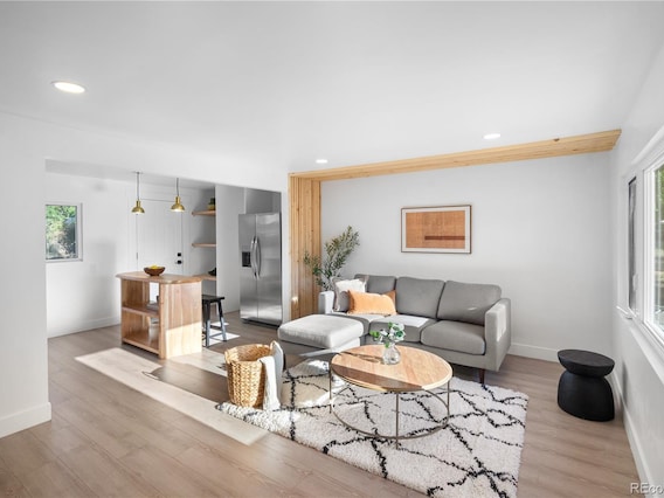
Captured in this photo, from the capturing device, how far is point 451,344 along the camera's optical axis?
3.59m

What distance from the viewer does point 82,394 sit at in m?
3.34

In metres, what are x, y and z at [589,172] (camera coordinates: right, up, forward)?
(2.78, 0.82, 3.97)

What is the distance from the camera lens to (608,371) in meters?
2.82

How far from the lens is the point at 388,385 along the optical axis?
247cm

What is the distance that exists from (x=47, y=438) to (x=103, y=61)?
2.59m

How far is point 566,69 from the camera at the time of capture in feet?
6.87

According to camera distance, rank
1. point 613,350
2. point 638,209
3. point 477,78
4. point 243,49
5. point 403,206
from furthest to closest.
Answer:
point 403,206, point 613,350, point 638,209, point 477,78, point 243,49

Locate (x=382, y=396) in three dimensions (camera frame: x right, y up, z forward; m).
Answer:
(0.44, -1.29, 3.20)

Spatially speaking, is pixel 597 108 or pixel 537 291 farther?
pixel 537 291

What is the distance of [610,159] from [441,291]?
7.22ft

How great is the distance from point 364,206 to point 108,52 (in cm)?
401

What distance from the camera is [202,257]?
7.32 meters

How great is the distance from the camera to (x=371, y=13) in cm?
154

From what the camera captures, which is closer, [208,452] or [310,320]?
[208,452]

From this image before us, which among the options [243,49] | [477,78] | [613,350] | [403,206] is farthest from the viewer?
[403,206]

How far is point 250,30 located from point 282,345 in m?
2.99

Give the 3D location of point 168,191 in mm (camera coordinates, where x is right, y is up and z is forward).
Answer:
(-2928, 1037, 6605)

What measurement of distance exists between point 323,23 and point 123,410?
10.5 feet

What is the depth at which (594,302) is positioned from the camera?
399 cm

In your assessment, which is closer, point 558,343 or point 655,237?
point 655,237

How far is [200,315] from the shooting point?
4722 millimetres

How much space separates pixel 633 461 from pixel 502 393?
1047 mm
